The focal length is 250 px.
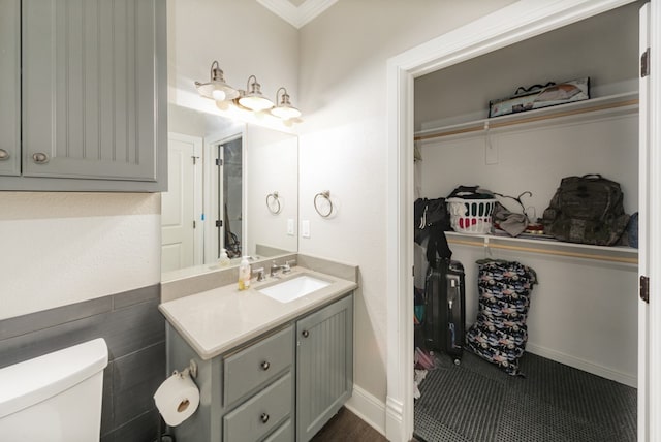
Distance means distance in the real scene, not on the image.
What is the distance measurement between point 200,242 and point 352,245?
936 millimetres

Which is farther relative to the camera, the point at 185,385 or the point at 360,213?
the point at 360,213

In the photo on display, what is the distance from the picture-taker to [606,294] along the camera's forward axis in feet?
6.03

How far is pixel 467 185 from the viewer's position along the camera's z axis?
2387 mm

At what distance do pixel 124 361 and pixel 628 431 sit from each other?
2.79 meters

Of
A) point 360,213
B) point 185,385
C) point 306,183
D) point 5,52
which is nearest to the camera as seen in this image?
point 5,52

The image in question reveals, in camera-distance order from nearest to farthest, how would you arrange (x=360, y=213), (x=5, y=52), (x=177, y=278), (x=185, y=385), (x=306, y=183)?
(x=5, y=52) → (x=185, y=385) → (x=177, y=278) → (x=360, y=213) → (x=306, y=183)

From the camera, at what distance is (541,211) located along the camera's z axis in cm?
205

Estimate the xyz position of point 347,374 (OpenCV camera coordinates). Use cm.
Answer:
(11, 97, 158)

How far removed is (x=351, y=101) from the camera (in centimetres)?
162

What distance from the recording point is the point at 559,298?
2014 millimetres

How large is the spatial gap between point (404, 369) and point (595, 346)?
1.64 m

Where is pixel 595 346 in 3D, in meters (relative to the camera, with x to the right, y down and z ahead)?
(2.00, 0.95, 1.88)

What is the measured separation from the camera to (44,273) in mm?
1009

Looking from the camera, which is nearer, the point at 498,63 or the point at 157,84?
the point at 157,84

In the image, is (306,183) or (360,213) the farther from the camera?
(306,183)

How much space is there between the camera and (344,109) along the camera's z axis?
165cm

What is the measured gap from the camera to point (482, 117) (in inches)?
90.0

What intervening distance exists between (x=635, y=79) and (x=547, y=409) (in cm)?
227

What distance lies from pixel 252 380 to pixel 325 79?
1.84 m

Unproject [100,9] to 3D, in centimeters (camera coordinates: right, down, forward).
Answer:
(-81, -74, 88)

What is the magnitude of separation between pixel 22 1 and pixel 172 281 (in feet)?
3.71

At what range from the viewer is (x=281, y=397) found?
1.16m
